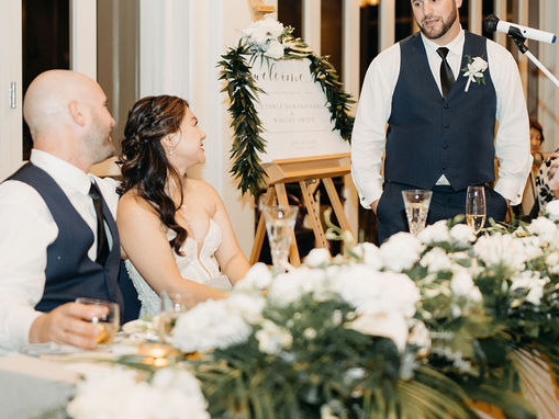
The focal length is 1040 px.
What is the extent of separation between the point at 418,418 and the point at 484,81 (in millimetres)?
2813

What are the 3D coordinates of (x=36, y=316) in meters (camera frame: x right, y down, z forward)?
(-0.49, 0.22, 2.10)

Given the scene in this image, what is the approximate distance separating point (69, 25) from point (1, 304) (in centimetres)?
336

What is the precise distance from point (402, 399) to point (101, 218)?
1.24m

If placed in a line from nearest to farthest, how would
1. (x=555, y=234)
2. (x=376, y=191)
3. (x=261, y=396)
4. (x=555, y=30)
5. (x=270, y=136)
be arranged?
1. (x=261, y=396)
2. (x=555, y=234)
3. (x=376, y=191)
4. (x=270, y=136)
5. (x=555, y=30)

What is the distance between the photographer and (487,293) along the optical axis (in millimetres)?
1914

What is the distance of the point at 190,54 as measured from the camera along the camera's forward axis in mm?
5579

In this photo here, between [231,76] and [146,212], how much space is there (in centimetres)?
206

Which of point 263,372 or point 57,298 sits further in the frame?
point 57,298

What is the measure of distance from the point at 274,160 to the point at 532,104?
5.37 meters

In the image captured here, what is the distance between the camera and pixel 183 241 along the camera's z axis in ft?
10.6

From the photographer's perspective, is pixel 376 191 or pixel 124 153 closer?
pixel 124 153

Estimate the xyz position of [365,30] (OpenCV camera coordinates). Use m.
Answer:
(0.61, -1.29, 7.41)

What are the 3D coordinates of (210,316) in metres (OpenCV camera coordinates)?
(-0.10, 0.16, 1.56)

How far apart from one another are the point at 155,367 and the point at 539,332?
82cm

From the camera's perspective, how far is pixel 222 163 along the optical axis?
19.0 feet

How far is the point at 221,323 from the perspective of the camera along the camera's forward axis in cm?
155

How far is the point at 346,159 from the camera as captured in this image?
18.6ft

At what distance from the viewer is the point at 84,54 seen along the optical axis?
5.35 metres

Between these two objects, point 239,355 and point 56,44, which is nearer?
point 239,355

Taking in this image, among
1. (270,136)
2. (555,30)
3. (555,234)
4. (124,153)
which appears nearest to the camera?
(555,234)

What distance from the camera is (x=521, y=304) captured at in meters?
1.96

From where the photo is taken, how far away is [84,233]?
247cm
